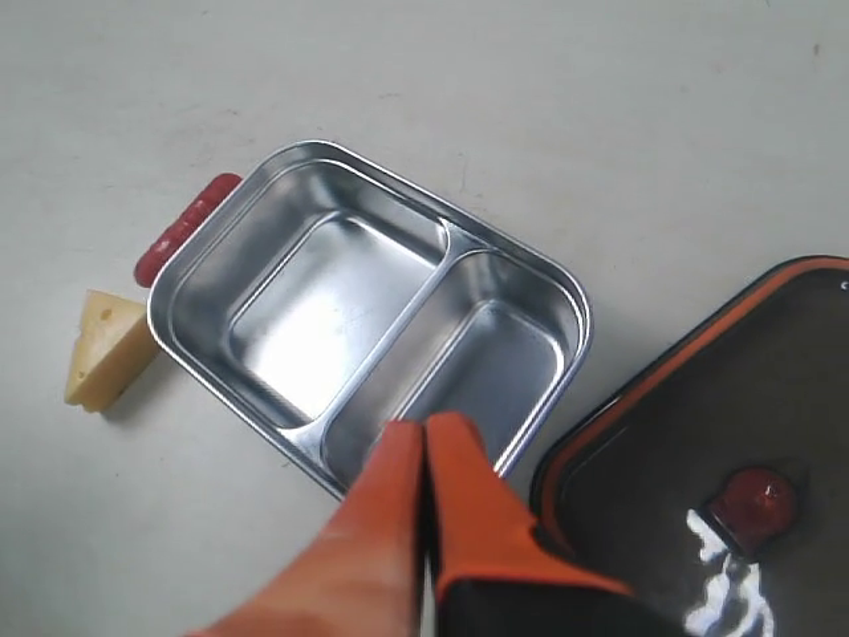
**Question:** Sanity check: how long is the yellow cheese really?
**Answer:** 0.072 m

